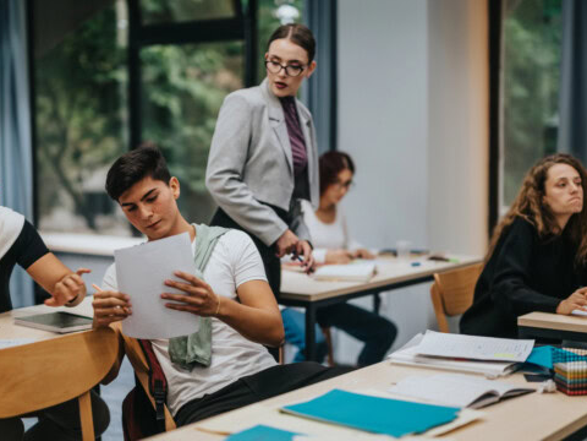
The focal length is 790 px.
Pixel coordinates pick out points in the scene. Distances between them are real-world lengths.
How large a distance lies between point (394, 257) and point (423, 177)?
0.67 meters

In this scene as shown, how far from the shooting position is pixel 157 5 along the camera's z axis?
6112 mm

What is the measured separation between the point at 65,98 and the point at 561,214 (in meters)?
5.02

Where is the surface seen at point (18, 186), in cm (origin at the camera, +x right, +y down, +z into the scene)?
(-226, -28, 643)

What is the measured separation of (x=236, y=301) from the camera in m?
2.15

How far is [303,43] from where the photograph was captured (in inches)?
111

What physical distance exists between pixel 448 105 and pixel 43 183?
3.88 metres

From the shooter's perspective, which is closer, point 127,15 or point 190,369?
point 190,369

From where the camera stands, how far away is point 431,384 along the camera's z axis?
5.75 ft

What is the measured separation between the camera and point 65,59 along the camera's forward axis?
6839 mm

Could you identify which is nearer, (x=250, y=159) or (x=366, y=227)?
(x=250, y=159)

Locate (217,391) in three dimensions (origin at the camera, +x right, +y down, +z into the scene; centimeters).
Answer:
(-20, 44, 203)

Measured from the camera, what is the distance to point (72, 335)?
192cm

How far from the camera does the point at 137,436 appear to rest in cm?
206

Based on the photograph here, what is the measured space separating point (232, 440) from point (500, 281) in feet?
5.74

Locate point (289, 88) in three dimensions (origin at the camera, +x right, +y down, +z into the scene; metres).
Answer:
(-0.02, -0.49, 2.92)

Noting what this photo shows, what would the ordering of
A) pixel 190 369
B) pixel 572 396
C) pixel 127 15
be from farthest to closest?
pixel 127 15
pixel 190 369
pixel 572 396

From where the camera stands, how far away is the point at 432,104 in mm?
4662

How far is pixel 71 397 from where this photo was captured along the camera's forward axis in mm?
1907

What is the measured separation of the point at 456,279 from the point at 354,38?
2.10 metres

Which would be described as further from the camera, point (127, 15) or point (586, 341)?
point (127, 15)

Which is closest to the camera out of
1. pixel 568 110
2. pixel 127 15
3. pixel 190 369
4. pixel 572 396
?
pixel 572 396

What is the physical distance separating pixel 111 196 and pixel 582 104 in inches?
128
